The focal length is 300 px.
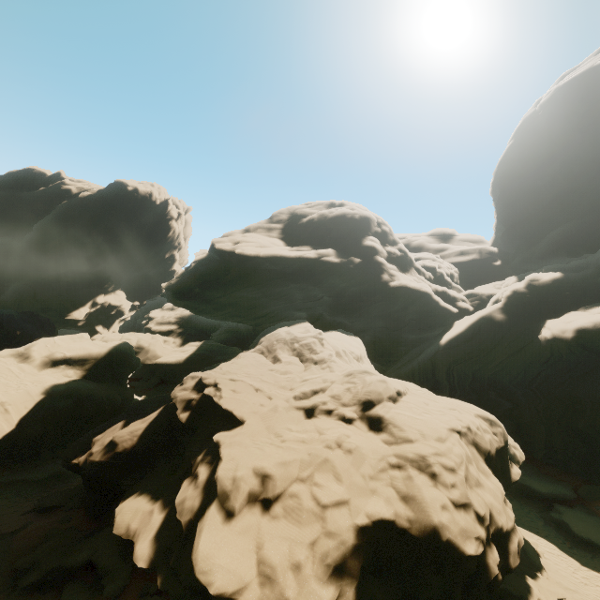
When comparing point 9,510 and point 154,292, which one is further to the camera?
point 154,292

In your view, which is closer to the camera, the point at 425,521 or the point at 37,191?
the point at 425,521

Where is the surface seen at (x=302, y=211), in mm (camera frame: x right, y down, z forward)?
(286, -10797, 36562)

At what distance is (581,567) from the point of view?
14.8 m

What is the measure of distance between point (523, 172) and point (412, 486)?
218 feet

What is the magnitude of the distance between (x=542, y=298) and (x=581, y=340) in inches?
310

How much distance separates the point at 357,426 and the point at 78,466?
12249 mm

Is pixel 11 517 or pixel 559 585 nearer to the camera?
pixel 559 585

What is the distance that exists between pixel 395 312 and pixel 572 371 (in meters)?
16.4

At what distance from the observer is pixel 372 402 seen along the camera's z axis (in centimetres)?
1280

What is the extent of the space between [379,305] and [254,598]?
97.9 ft

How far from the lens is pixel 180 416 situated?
1300 centimetres

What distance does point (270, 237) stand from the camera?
3156 centimetres

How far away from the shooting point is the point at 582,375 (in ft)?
71.1

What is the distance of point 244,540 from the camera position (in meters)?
7.84

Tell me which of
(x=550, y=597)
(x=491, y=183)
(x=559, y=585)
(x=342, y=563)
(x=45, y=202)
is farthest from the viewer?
(x=491, y=183)

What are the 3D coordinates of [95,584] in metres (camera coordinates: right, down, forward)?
(-6.69, 9.29, 9.80)

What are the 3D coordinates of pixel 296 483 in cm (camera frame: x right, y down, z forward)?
(-10, 570, 933)

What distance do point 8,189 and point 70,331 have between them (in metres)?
28.6

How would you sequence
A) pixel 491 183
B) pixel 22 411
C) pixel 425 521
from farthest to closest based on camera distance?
pixel 491 183 > pixel 22 411 > pixel 425 521

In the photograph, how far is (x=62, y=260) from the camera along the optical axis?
46.5 metres

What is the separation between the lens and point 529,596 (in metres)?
10.5

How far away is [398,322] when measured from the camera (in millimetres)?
36250
